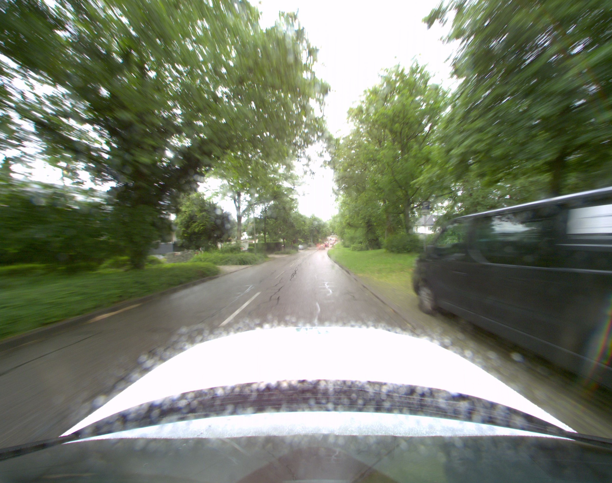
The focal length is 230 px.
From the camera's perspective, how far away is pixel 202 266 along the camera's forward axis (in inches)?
481

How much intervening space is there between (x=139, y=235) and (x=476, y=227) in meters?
11.5

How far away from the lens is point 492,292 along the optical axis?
2.93 m

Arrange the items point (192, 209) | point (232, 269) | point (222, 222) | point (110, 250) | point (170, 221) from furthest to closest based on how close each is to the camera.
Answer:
1. point (222, 222)
2. point (192, 209)
3. point (232, 269)
4. point (170, 221)
5. point (110, 250)

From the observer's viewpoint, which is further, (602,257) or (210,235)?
(210,235)

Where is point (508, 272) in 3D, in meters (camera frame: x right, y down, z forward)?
(2.30, 0.37, 2.66)

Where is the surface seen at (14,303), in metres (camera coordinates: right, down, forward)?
(-5.75, 1.22, 4.44)

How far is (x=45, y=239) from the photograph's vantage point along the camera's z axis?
270 inches

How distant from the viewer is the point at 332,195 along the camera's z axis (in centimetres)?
2174

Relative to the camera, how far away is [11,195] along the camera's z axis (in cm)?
881

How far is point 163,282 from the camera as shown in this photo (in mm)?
8501

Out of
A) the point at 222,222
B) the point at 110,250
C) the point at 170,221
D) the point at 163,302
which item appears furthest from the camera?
the point at 222,222

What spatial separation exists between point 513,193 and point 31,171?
32116mm

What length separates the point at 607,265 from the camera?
179cm

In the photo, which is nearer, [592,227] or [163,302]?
[592,227]

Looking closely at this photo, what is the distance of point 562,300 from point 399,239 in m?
14.9

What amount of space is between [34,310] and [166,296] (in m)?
3.28

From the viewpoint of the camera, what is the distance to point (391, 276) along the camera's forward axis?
383 inches

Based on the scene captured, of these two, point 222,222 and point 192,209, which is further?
point 222,222

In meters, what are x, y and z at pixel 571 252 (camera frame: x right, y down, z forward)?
(2.33, 0.11, 2.04)

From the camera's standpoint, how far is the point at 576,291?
1.98m

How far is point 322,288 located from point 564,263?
6.31 metres

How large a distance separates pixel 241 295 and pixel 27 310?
4233 millimetres
